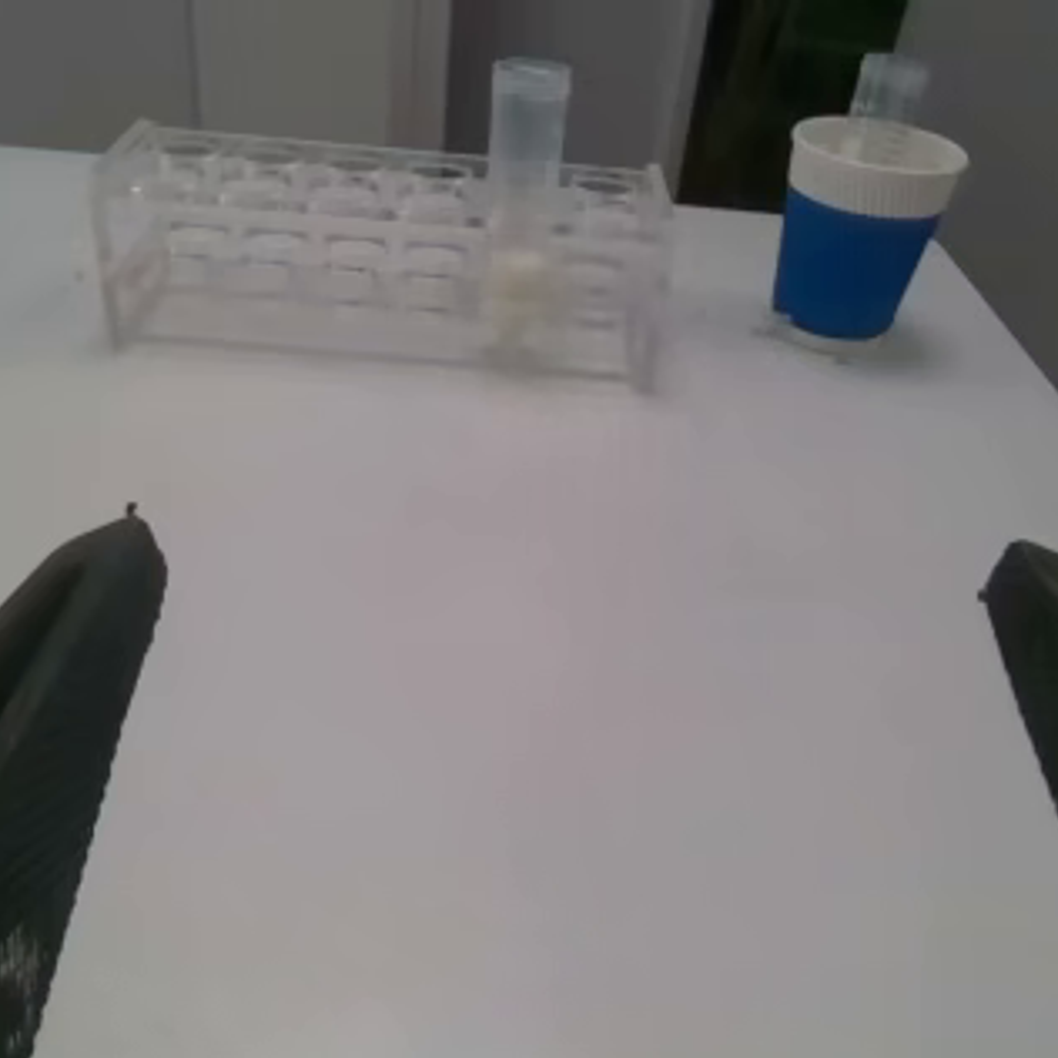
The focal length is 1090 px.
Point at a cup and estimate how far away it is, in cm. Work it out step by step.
Location: (875, 169)
Opposite edges: (854, 343), (883, 124)
Apparent span = sqrt((883 - 854)^2 + (343 - 124)^2) = 221 px
Actual span ≈ 9.8 cm
Depth = focal length * actual span / apparent span = 1090 * 9.8 / 221 = 48.3 cm
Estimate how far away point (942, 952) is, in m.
0.268
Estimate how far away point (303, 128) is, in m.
1.150
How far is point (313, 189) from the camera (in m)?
0.451
